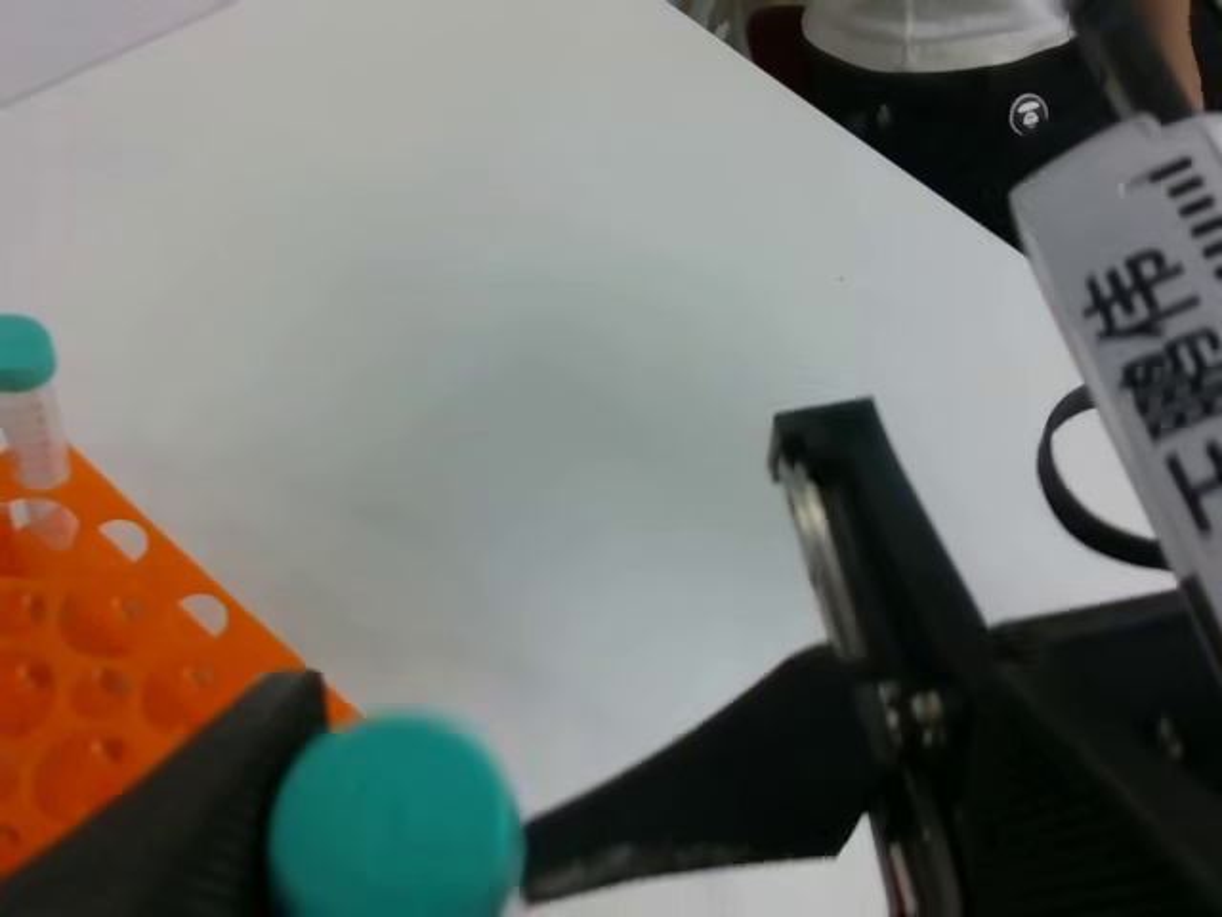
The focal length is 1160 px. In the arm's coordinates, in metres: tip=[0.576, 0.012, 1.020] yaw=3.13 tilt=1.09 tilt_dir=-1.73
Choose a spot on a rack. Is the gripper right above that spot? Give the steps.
Rack: pixel (75, 671)
Spot straight below the gripper: below the image
Offset right in the image ≈ -0.104 m
Offset up in the image ≈ 0.105 m
Image right, in the arm's axes = (cos(yaw), sin(yaw)) = (cos(3.13), sin(3.13)) = (-1.000, 0.012)
Image up, in the arm's axes = (-sin(yaw), cos(yaw)) = (-0.012, -1.000)
Move = offset right * image right + offset up * image up = -0.104 * (-1.000, 0.012) + 0.105 * (-0.012, -1.000) = (0.103, -0.106) m
New position = tip + move = (0.576, 0.012) + (0.103, -0.106) = (0.679, -0.094) m
Distance to move = sqrt(0.103^2 + (-0.106)^2) = 0.148 m
Lined up (within 0.02 m)? 0.148 >= 0.02, so no
